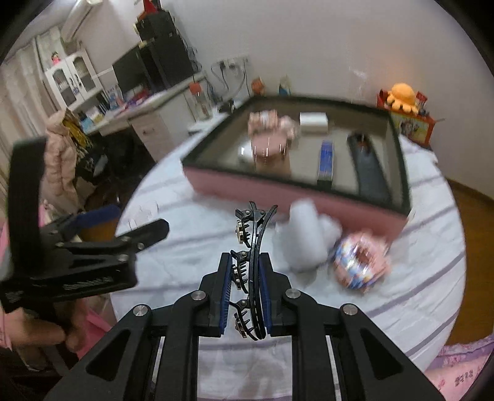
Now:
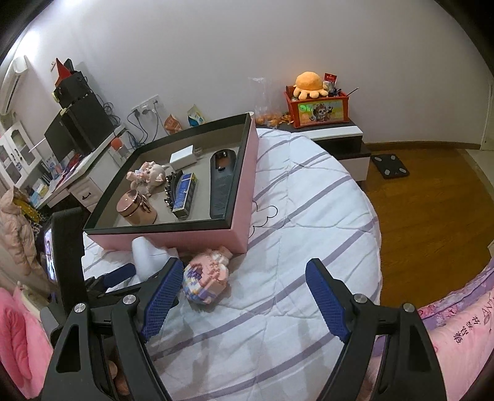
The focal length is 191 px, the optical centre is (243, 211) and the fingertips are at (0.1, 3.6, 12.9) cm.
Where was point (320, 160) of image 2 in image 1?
[440, 181]
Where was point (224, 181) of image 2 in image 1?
[372, 166]
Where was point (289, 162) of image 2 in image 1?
[418, 172]
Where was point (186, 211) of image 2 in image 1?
[332, 181]
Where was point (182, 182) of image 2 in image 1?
[321, 149]
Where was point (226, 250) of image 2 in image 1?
[389, 239]
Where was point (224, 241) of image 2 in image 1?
[391, 229]
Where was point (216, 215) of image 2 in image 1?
[373, 197]
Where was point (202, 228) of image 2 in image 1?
[374, 209]
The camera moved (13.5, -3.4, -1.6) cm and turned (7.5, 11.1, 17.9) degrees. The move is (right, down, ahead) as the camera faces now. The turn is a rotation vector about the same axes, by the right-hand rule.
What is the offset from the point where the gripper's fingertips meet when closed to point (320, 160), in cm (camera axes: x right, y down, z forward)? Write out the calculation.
In image 1: (440, 181)
Lens distortion: too large to triangulate
Estimated depth ≈ 25.7 cm
Right of the camera ≈ 11.3 cm
Down from the camera ≈ -7.5 cm
Offset = (right, down, depth) - fingertips = (11.3, -7.5, 25.7) - (0.1, 3.6, 12.9) = (11.2, -11.1, 12.8) cm
Between the fingers? no
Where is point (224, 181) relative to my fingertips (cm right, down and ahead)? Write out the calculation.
In image 1: (372, 166)
Lens distortion: too large to triangulate
Estimated depth ≈ 26.3 cm
Right of the camera = (x - centre x) · depth / focal length = (224 - 243) · 26.3 / 191 = -2.6 cm
Down from the camera = (y - centre y) · depth / focal length = (181 - 211) · 26.3 / 191 = -4.1 cm
Offset = (right, down, depth) - fingertips = (-2.6, -4.1, 26.3) - (0.1, 3.6, 12.9) = (-2.7, -7.7, 13.4) cm
Between the fingers? no
